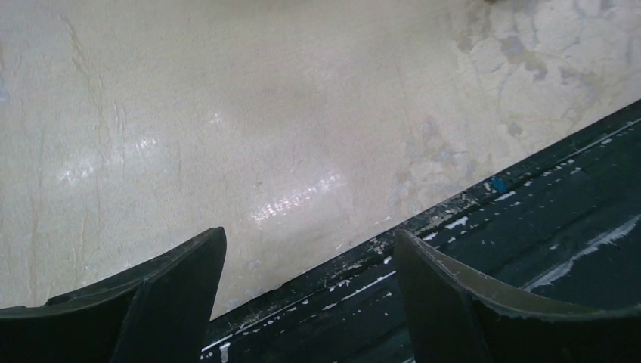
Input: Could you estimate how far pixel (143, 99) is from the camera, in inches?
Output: About 8.2 in.
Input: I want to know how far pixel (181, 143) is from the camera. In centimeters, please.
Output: About 20.7 cm.
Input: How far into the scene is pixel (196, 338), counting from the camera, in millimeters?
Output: About 116 mm.
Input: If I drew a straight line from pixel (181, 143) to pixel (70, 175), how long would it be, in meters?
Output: About 0.065 m.
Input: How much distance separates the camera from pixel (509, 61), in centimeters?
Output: About 27.2 cm.
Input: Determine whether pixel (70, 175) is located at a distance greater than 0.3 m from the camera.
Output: No.
